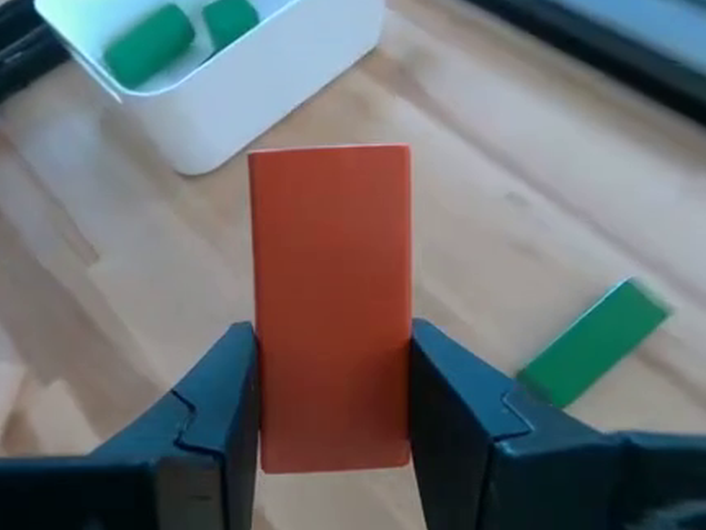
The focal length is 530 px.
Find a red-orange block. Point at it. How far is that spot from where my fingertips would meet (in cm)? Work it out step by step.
Where the fingertips would meet: at (327, 344), depth ≈ 10.9 cm
Red-orange block: at (332, 301), depth ≈ 9.3 cm
Ahead = object depth - fingertip depth = 9.3 - 10.9 = -1.6 cm
Right of the fingertips ≈ -0.1 cm
Down from the fingertips ≈ -1.0 cm
Distance = sqrt(ahead^2 + right^2 + down^2) = sqrt((-1.6)^2 + (-0.1)^2 + (-1.0)^2) = 1.9 cm
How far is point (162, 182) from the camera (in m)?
0.343
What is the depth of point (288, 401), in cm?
9.6
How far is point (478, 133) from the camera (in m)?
0.324
